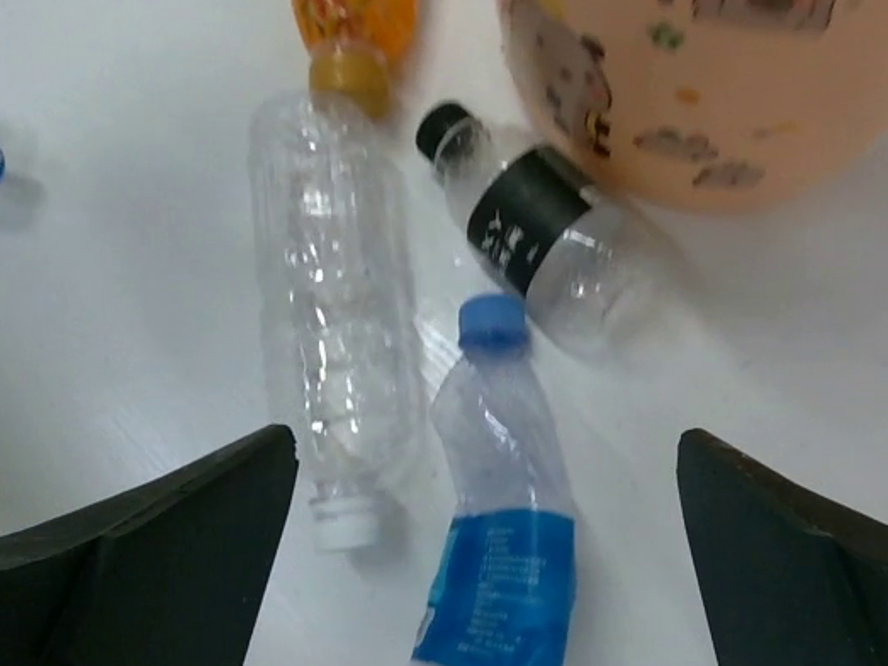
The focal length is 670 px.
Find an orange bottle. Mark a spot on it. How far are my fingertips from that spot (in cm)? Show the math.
Where the fingertips would meet: pixel (483, 442), depth ≈ 14.9 cm
Orange bottle: pixel (355, 0), depth ≈ 32.6 cm
Forward = object depth - fingertip depth = 32.6 - 14.9 = 17.7 cm
Right of the fingertips ≈ -7.0 cm
Down from the fingertips ≈ -19.4 cm
Distance = sqrt(forward^2 + right^2 + down^2) = sqrt(17.7^2 + (-7.0)^2 + (-19.4)^2) = 27.2 cm
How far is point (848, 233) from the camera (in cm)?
33.9
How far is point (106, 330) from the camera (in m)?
0.350
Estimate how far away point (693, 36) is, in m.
0.207
